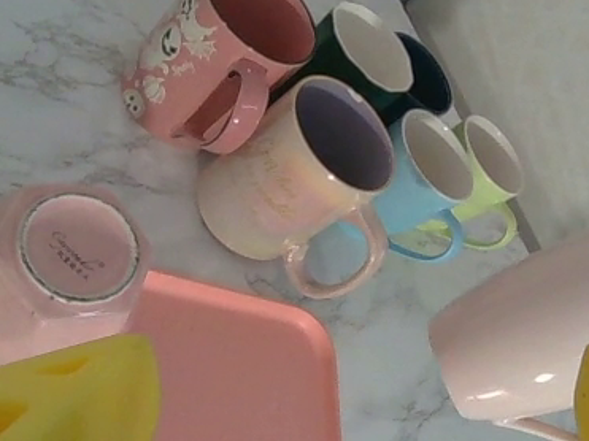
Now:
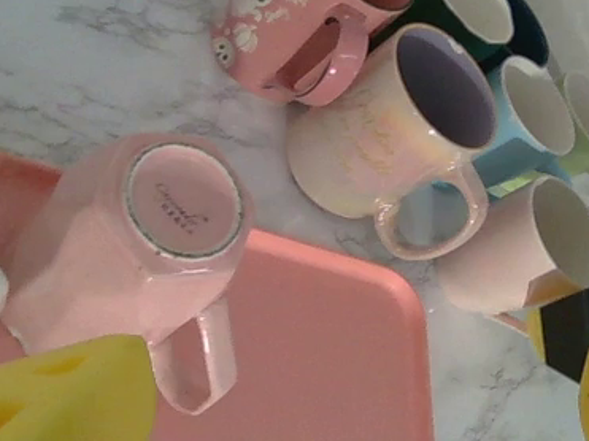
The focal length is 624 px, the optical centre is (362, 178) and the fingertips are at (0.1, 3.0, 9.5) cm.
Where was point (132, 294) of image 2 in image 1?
[26, 338]
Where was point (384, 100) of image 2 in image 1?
[285, 148]
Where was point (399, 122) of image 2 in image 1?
[299, 168]
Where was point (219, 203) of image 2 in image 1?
[115, 249]
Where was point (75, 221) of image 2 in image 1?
out of view
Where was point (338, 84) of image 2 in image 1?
[241, 134]
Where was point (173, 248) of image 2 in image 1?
[67, 292]
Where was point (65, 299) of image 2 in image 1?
out of view
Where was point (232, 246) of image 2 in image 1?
[127, 289]
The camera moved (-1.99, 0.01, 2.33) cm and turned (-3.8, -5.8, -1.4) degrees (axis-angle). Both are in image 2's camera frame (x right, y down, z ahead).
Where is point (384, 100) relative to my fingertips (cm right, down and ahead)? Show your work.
Same point in image 1: (285, 148)
Lens distortion: small
Without the rotation = (285, 148) rotated by (3.8, 5.8, 1.4) degrees = (350, 106)
Shift in x = 350 - 384 = -34 px
Pixels from centre = 350 - 362 = -12 px
Depth = (focal length × move right - pixels from centre × move ahead) / shift = (624 × (-1.99) - (-12) × 2.33) / (-34) = (-1241.76 - (-27.96)) / (-34) = -1213.8 / (-34) = 35.7 cm
Right of the camera = (x - centre x) × depth / focal length = (384 - 362) × 35.7 / 624 = 1.3 cm
Down from the camera = (y - centre y) × depth / focal length = (100 - 178) × 35.7 / 624 = -4.5 cm
From the fingertips = (right, down, depth) - fingertips = (1.3, -4.5, 35.7) - (0.1, 3.0, 9.5) = (1.2, -7.5, 26.2) cm
Between the fingers? no
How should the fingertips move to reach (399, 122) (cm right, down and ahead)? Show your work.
Same point in image 1: (299, 168)
Lens distortion: small
Without the rotation = (299, 168) rotated by (3.8, 5.8, 1.4) degrees = (363, 126)
Shift in x = 363 - 399 = -36 px
Pixels from centre = 363 - 362 = 1 px
Depth = (focal length × move right - pixels from centre × move ahead) / shift = (624 × (-1.99) - 1 × 2.33) / (-36) = (-1241.76 - 2.33) / (-36) = -1244.09 / (-36) = 34.6 cm
Right of the camera = (x - centre x) × depth / focal length = (399 - 362) × 34.6 / 624 = 2.1 cm
Down from the camera = (y - centre y) × depth / focal length = (122 - 178) × 34.6 / 624 = -3.1 cm
From the fingertips = (right, down, depth) - fingertips = (2.1, -3.1, 34.6) - (0.1, 3.0, 9.5) = (2.0, -6.1, 25.1) cm
Between the fingers? no
